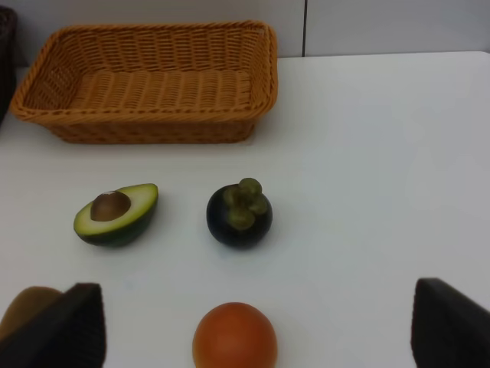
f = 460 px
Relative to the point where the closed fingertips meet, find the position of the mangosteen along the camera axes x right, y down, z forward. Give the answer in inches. (-0.3, -0.3, 11.6)
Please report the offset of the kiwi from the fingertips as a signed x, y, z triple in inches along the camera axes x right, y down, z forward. (-6.8, 2.5, 9.6)
